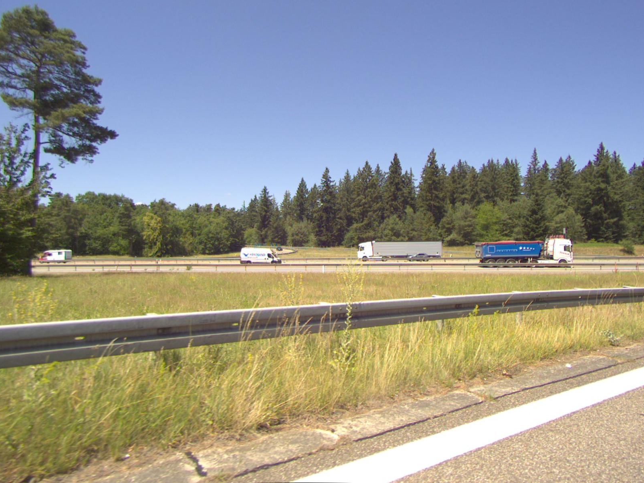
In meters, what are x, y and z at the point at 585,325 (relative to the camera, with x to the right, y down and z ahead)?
(4.28, 1.31, 6.64)

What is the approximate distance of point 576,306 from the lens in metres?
7.42

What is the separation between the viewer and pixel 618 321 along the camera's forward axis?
7.19m

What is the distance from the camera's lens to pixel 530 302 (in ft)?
21.4

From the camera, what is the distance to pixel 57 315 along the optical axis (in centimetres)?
725

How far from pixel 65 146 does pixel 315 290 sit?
24.8 metres

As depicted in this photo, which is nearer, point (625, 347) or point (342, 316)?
point (342, 316)

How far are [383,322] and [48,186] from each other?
28469 mm

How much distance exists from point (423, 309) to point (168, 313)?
16.7 ft

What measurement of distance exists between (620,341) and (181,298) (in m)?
8.64

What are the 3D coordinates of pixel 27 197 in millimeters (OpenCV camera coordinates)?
(-19363, -2795, 25209)

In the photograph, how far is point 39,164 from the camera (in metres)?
26.1

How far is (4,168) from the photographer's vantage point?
24104mm

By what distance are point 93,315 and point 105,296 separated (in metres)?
1.76

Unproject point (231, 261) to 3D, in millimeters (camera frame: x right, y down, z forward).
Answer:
(-14409, 2979, 61960)

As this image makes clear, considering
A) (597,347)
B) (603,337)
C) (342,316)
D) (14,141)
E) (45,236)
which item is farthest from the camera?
(45,236)

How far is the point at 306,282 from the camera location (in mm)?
17198

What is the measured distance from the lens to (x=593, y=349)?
5.97 metres

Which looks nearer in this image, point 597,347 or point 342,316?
point 342,316

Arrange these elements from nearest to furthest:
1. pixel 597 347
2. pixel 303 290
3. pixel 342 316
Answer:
pixel 342 316 → pixel 597 347 → pixel 303 290

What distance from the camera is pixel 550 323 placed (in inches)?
262

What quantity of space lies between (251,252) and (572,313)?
56607 mm

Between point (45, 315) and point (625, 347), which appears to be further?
point (45, 315)
